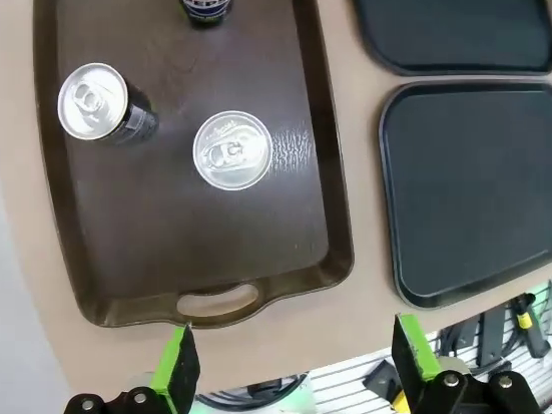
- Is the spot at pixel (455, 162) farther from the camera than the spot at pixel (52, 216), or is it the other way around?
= spot at pixel (455, 162)
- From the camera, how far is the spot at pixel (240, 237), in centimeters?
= 36.2
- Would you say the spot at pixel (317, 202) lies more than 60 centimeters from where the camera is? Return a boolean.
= false
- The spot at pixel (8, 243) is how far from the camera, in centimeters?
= 32.7
